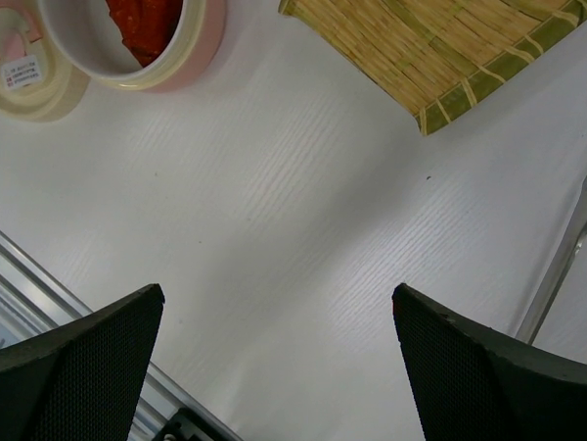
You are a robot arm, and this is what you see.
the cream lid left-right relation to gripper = left
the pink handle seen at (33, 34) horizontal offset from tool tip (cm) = left by 19.3
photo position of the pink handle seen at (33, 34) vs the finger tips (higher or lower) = higher
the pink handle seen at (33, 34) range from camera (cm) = 29.8
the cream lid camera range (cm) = 30.7
